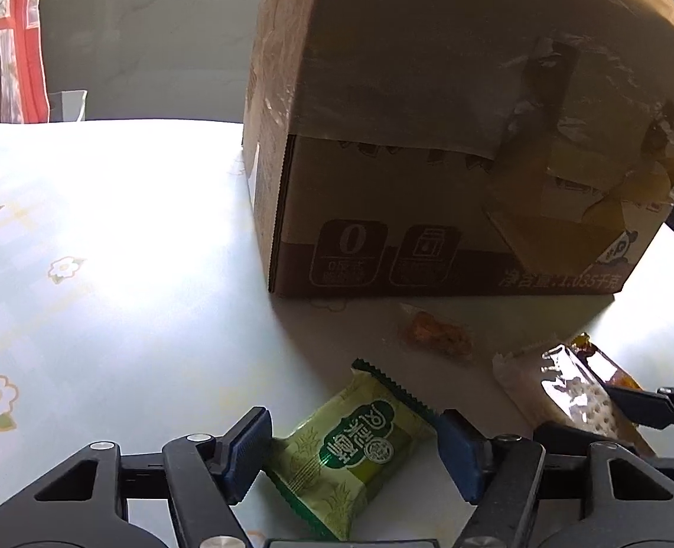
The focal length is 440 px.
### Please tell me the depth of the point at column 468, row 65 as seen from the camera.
About 170 mm

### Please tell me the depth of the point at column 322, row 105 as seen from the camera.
About 173 mm

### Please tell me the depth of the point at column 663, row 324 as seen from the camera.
About 309 mm

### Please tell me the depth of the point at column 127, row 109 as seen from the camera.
About 1268 mm

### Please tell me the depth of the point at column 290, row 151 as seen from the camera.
About 186 mm

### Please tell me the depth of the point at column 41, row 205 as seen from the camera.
About 267 mm

